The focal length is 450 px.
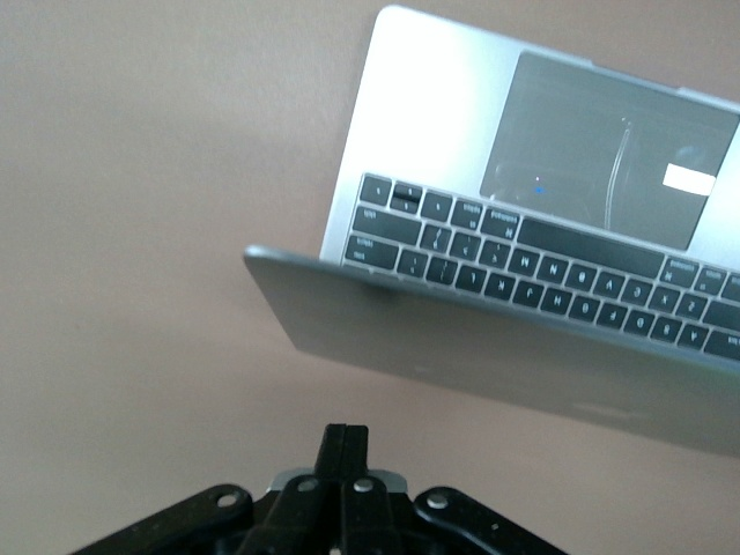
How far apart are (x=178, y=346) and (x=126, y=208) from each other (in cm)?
9.4

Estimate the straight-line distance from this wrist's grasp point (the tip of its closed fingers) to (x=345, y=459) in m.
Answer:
0.031

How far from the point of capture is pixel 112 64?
0.861 ft

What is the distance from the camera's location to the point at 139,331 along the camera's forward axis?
297 millimetres

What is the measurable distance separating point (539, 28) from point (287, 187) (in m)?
0.174

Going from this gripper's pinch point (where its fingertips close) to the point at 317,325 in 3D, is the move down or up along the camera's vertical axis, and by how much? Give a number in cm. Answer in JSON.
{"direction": "up", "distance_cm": 3.4}

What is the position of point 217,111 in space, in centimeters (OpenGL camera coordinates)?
(-9.3, 10.3, -26.8)

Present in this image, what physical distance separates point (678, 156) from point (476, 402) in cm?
19.7

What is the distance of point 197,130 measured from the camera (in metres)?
0.270

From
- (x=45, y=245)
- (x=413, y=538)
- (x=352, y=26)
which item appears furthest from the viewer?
(x=45, y=245)

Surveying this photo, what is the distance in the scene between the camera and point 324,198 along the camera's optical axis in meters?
0.278

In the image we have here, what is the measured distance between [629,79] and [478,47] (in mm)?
90

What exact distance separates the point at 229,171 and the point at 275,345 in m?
0.115

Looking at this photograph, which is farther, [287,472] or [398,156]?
[287,472]

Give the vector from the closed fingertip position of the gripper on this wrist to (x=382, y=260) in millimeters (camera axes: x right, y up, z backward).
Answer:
(16, 76, -115)

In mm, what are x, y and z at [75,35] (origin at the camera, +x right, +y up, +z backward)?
(-174, 144, -259)

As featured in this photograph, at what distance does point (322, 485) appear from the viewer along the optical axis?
11.8 cm

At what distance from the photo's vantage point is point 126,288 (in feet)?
0.955

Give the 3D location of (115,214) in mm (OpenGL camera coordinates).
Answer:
(-163, 43, -281)

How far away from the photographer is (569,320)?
0.937 ft

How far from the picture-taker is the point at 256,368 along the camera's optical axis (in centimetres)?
30.2

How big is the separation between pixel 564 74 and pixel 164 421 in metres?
0.339

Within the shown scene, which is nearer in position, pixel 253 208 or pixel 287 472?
pixel 253 208

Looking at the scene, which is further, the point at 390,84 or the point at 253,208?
the point at 253,208

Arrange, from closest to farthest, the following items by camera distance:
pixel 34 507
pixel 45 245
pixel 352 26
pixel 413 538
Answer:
1. pixel 413 538
2. pixel 352 26
3. pixel 45 245
4. pixel 34 507

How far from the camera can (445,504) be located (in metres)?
0.107

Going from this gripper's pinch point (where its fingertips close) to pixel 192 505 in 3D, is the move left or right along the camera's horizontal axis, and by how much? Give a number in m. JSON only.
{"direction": "left", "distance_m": 0.033}
